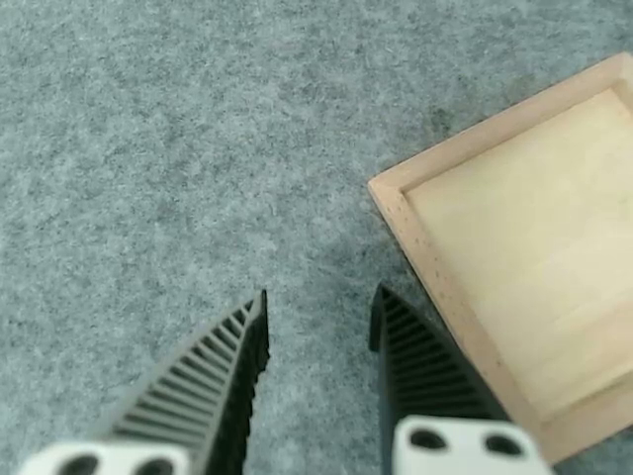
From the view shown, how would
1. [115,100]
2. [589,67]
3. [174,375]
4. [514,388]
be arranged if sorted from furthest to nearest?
[115,100]
[589,67]
[514,388]
[174,375]

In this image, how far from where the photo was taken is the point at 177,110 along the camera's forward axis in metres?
0.21

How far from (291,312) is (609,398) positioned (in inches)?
4.67

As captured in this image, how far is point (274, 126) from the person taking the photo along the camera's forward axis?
0.20 m

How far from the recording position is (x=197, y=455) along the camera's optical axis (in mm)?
74

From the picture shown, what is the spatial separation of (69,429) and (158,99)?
0.487ft

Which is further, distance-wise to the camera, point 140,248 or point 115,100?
point 115,100

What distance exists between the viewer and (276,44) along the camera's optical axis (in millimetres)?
214

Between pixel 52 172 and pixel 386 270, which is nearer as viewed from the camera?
pixel 386 270

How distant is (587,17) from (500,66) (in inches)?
1.82

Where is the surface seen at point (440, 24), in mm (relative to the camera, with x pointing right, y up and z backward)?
(58, 99, -207)

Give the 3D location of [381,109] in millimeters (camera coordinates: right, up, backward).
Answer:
(29, 58, -199)

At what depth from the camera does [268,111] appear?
0.672 feet

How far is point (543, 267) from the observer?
172 mm

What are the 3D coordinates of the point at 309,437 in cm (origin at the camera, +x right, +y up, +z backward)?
(-0.2, -7.4, -16.7)

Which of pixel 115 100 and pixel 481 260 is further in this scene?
pixel 115 100

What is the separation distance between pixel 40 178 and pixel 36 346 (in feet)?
0.25

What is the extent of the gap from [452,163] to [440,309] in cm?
6.0

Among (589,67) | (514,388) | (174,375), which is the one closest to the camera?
(174,375)

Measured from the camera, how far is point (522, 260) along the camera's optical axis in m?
0.17

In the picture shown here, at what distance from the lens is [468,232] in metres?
0.18

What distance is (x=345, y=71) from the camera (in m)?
0.21

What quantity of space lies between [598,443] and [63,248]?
0.23 meters
